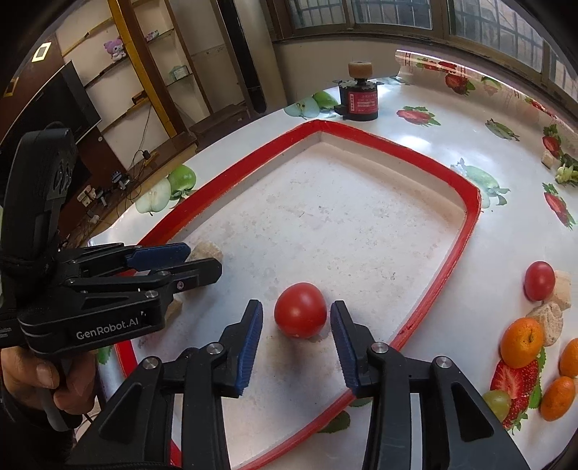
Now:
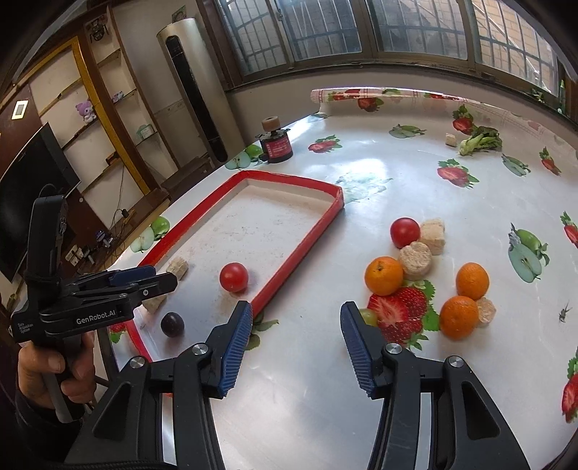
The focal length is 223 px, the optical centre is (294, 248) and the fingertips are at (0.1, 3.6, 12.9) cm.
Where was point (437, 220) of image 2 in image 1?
[568, 276]
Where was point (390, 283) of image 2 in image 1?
[532, 358]
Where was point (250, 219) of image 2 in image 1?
[331, 195]
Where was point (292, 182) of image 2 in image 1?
[397, 154]
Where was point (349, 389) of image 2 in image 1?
out of view
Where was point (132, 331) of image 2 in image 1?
[122, 352]
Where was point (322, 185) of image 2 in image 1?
[444, 172]
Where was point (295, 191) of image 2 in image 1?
[400, 168]
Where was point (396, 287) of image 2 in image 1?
[530, 361]
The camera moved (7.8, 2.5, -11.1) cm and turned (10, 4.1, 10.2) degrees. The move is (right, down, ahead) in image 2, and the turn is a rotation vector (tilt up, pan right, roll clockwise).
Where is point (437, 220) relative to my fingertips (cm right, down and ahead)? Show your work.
Match in image 1: (568, 276)
Lens distortion: too large to triangulate
Depth by eye: about 19.7 cm
Right of the camera: about 14.9 cm
Down from the camera: about -2.9 cm
From the fingertips = (right, down, depth) - fingertips = (14.9, -2.9, 19.7) - (0.1, 3.6, 12.9) = (14.8, -6.5, 6.8) cm
Between the fingers? no
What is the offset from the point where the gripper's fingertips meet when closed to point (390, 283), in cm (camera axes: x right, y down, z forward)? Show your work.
Match in image 1: (532, 358)
Lens distortion: too large to triangulate
Depth by eye: about 17.6 cm
Right of the camera: about 8.2 cm
Down from the camera: about 2.9 cm
From the fingertips = (right, down, depth) - fingertips = (8.2, 2.9, 17.6) - (0.1, 3.6, 12.9) = (8.1, -0.7, 4.7) cm
Between the fingers? no
